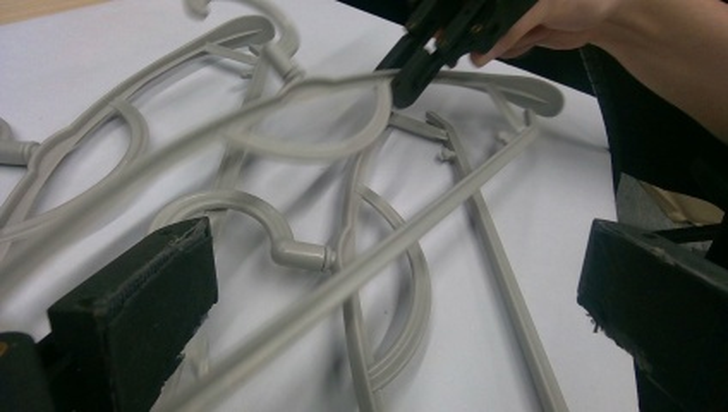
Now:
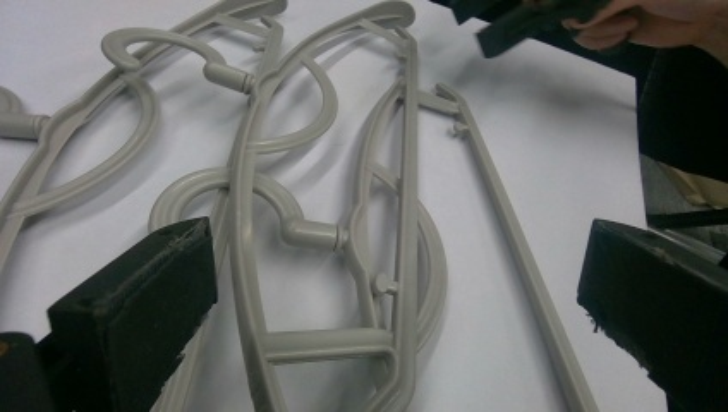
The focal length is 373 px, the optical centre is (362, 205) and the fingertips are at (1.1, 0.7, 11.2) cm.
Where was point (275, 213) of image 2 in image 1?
[266, 234]
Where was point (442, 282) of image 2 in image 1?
[425, 305]
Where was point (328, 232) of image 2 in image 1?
[317, 253]
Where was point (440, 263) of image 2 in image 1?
[424, 285]
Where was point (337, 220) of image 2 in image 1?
[325, 242]
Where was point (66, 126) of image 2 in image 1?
[55, 152]
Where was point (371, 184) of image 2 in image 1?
[360, 207]
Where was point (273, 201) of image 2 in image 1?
[265, 222]
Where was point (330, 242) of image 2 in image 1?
[318, 263]
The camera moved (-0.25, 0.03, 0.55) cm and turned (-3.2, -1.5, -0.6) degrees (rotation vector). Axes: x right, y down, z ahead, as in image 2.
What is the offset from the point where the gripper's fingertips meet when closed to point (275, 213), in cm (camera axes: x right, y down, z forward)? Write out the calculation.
Same point in image 1: (266, 234)
Lens distortion: small
Without the rotation = (266, 234) rotated by (3.2, 1.5, 0.6) degrees = (276, 212)
Parallax in x = 276 − 275 = 1 px, too small to triangulate
Estimated depth ≈ 19.9 cm
Right of the camera = (x − centre x) × depth / focal length = (275 − 362) × 19.9 / 373 = -4.6 cm
Down from the camera = (y − centre y) × depth / focal length = (213 − 205) × 19.9 / 373 = 0.4 cm
From the fingertips = (right, down, depth) − fingertips = (-4.6, 0.4, 19.9) − (1.1, 0.7, 11.2) = (-5.7, -0.3, 8.7) cm
Would the fingertips close on that exact spot? no
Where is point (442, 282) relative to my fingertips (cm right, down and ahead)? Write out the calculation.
Same point in image 1: (425, 305)
Lens distortion: small
Without the rotation = (425, 305) rotated by (3.2, 1.5, 0.6) degrees = (433, 284)
Parallax in x = 433 − 442 = -9 px, too small to triangulate
Estimated depth ≈ 17.9 cm
Right of the camera = (x − centre x) × depth / focal length = (442 − 362) × 17.9 / 373 = 3.8 cm
Down from the camera = (y − centre y) × depth / focal length = (282 − 205) × 17.9 / 373 = 3.7 cm
From the fingertips = (right, down, depth) − fingertips = (3.8, 3.7, 17.9) − (1.1, 0.7, 11.2) = (2.7, 3.0, 6.7) cm
Would the fingertips close on that exact spot? no
